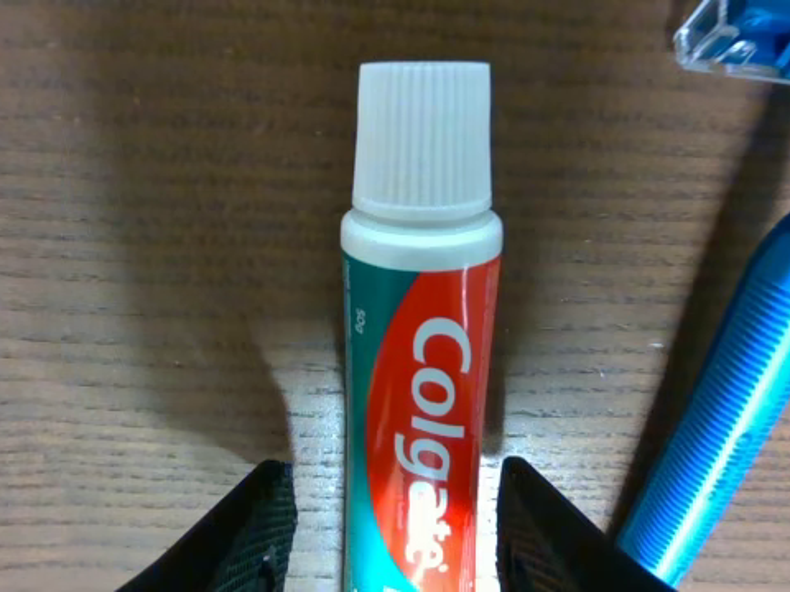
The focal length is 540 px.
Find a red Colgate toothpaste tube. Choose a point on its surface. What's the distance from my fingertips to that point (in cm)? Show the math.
Where the fingertips would meet: pixel (376, 485), depth ≈ 9.5 cm
Red Colgate toothpaste tube: pixel (422, 224), depth ≈ 6.6 cm
Forward = object depth − fingertip depth = 6.6 − 9.5 = -2.9 cm
Right of the fingertips ≈ 0.6 cm
Down from the fingertips ≈ -4.3 cm
Straight-line distance = √(forward² + right² + down²) = √((-2.9)² + 0.6² + (-4.3)²) = 5.2 cm
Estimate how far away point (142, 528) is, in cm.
10.5
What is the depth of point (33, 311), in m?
0.09
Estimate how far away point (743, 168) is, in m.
0.08
